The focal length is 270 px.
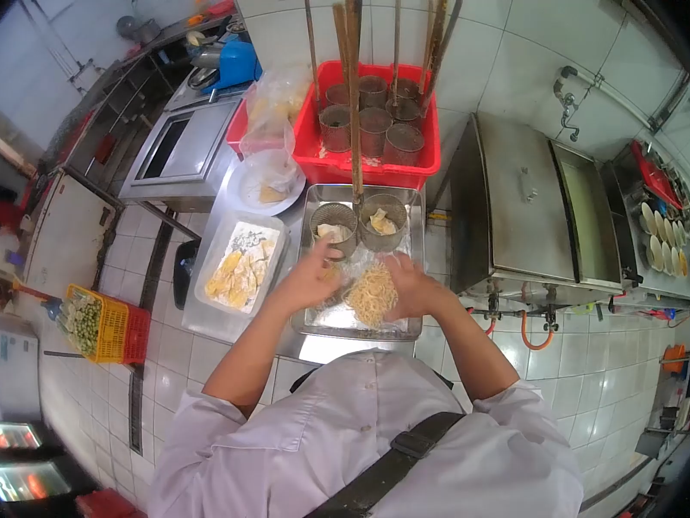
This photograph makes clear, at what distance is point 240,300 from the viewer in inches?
23.65

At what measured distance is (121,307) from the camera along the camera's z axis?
1212 mm

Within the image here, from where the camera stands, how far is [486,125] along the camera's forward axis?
734 millimetres

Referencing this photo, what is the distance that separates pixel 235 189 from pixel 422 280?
1.795 ft

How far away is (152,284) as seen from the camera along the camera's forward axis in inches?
61.64

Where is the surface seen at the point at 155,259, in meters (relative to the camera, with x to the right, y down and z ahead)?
(-1.414, 0.005, 1.621)

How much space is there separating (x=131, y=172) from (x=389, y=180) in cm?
101.4

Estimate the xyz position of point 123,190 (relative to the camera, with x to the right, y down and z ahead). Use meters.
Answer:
(-0.889, -0.279, 0.770)

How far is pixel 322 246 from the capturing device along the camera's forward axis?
1.501ft

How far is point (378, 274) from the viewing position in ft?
1.719

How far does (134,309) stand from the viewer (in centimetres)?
132.5

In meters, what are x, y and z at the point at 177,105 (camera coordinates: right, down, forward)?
(-0.772, -0.720, 0.902)

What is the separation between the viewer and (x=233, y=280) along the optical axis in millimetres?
597

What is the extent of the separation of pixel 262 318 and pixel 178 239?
5.242ft

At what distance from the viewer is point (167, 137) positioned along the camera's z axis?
0.857 meters

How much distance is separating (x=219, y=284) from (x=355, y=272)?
326 millimetres
